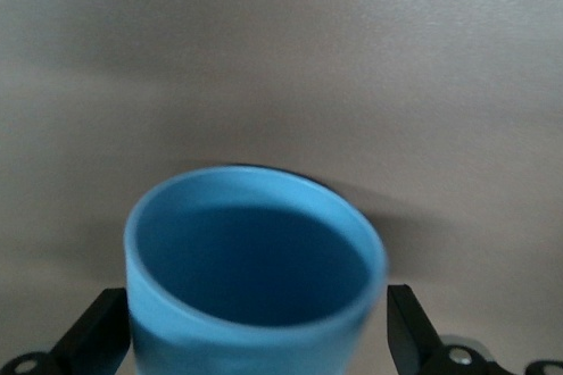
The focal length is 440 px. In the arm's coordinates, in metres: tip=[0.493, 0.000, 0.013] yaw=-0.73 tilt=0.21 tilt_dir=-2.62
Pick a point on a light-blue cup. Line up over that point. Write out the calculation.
Light-blue cup: pixel (256, 290)
Where the gripper would land: (263, 276)
Error right in the image: about -0.003 m
Error up in the image: about -0.007 m
Image right, in the arm's axes = (cos(yaw), sin(yaw)) = (cos(-0.73), sin(-0.73)) = (0.745, -0.667)
Image up, in the arm's axes = (-sin(yaw), cos(yaw)) = (0.667, 0.745)
Move = error right * image right + error up * image up = -0.003 * (0.745, -0.667) + (-0.007) * (0.667, 0.745) = (-0.007, -0.003) m
New position = tip + move = (0.493, 0.000) + (-0.007, -0.003) = (0.486, -0.003) m
Length of the move = sqrt((-0.007)^2 + (-0.003)^2) = 0.008 m
Lined up before moving (within 0.02 m)? 0.008 < 0.02, so yes
